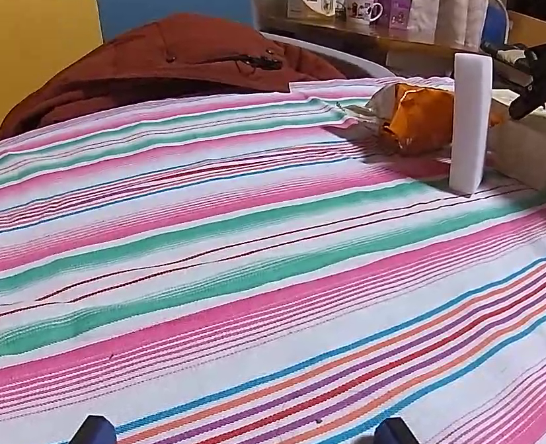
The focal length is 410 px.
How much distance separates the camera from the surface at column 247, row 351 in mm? Somewhere near 138 millimeters.
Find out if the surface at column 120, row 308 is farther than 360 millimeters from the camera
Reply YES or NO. NO
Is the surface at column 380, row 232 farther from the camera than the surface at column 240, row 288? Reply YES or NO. YES
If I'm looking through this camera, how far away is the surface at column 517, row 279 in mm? Approximately 186 millimeters.
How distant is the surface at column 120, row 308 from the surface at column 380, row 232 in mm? Around 136 millimeters.
